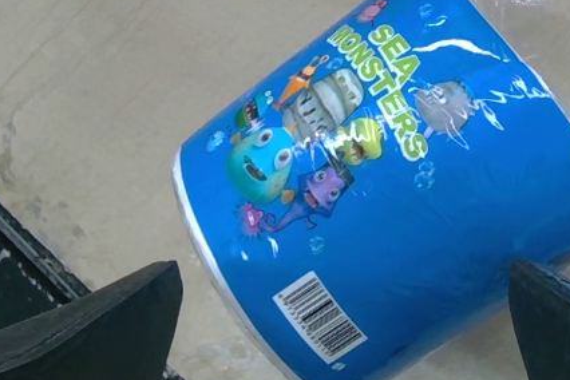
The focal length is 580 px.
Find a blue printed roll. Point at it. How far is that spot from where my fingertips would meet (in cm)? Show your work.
Where the fingertips would meet: pixel (339, 267), depth ~ 14.6 cm
Blue printed roll: pixel (395, 170), depth ~ 15.0 cm
Forward = object depth - fingertip depth = 15.0 - 14.6 = 0.4 cm
Right of the fingertips ~ 1.4 cm
Down from the fingertips ~ -2.4 cm
Straight-line distance = sqrt(forward**2 + right**2 + down**2) = sqrt(0.4**2 + 1.4**2 + (-2.4)**2) = 2.8 cm
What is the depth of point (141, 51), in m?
0.33
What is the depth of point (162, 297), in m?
0.13
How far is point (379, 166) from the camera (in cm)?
15.1
